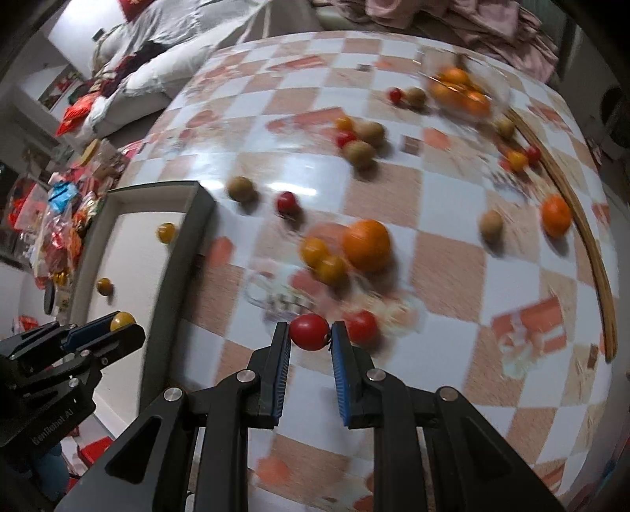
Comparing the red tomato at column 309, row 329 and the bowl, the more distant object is the bowl.
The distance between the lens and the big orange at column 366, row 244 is 6 inches.
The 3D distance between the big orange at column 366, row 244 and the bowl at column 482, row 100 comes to 9 inches.
